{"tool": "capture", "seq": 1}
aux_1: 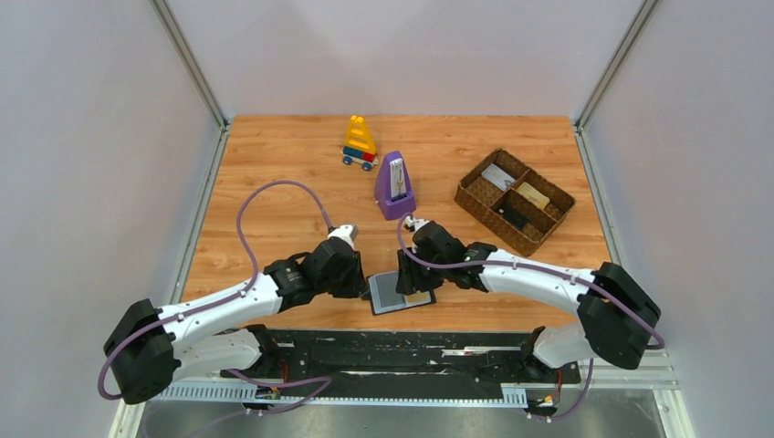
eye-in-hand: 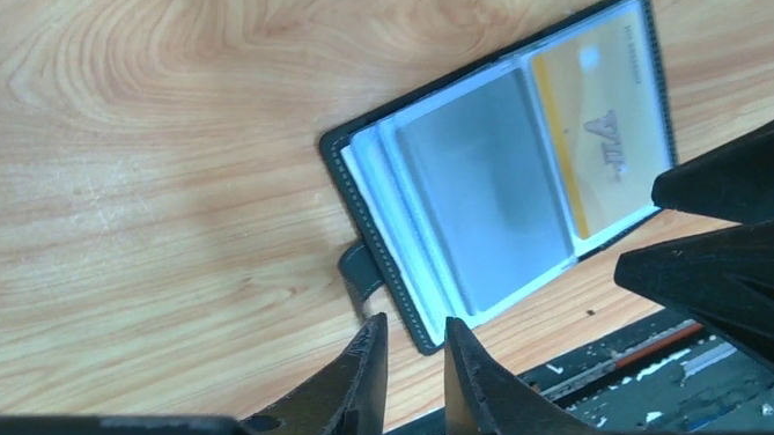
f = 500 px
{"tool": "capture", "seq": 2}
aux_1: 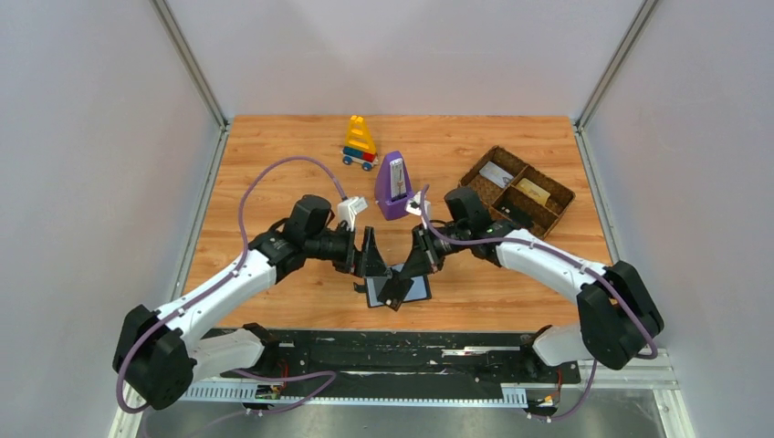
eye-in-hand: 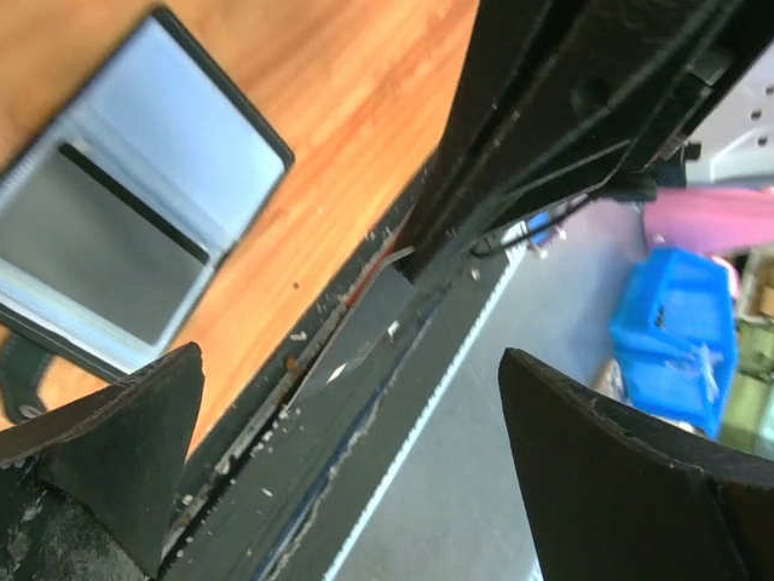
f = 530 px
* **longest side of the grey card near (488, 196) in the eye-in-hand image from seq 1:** 8.4 centimetres
